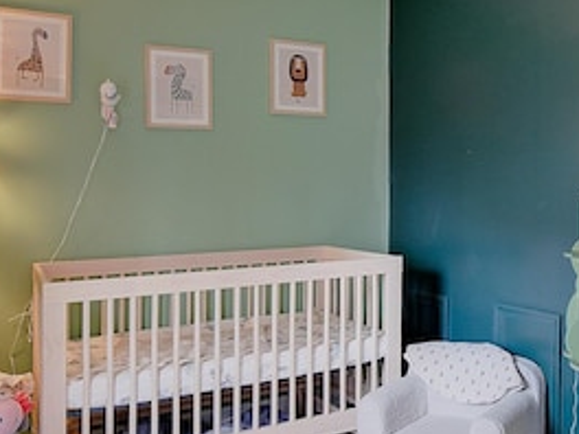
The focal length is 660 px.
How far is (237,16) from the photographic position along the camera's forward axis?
3.47 metres

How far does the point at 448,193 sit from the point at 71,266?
5.92 feet

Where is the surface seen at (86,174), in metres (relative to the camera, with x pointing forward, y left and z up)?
(3.24, 0.91, 0.20)

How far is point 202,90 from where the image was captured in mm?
3400

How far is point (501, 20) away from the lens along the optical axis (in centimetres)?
285

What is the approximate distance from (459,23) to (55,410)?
2.42 metres

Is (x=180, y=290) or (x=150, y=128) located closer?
(x=180, y=290)

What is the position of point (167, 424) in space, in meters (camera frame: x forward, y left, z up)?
(2.62, 0.44, -0.79)

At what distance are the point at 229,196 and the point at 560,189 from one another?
169 centimetres

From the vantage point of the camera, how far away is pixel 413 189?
141 inches

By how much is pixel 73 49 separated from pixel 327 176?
4.59ft

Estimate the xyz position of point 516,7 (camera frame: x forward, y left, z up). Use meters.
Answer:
(2.76, -1.00, 0.92)

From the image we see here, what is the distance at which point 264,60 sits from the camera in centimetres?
353

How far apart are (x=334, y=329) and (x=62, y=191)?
1.39 meters

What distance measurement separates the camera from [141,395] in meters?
2.54

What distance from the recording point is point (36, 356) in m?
2.54

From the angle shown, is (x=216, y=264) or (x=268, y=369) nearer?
(x=268, y=369)

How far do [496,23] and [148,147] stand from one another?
1762mm

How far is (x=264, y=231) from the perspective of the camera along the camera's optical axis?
3.56 m

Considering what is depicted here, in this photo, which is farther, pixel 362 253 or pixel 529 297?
pixel 362 253

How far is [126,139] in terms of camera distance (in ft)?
10.8
